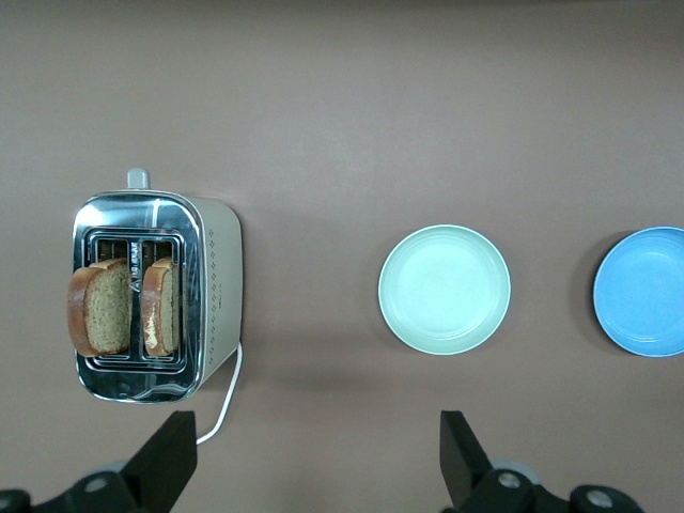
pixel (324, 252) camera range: 64.5 cm
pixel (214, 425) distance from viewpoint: 67.2 cm
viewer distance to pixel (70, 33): 62.4 cm
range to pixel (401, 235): 64.0 cm
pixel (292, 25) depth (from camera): 61.5 cm
